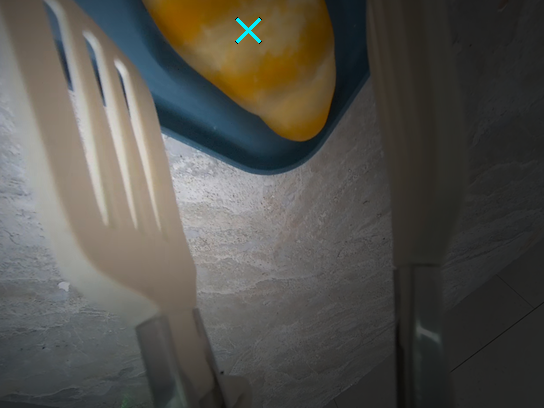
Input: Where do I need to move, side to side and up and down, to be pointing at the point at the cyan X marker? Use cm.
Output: 1.8cm left; 9.7cm up
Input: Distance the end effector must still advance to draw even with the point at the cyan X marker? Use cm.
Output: 5.3cm
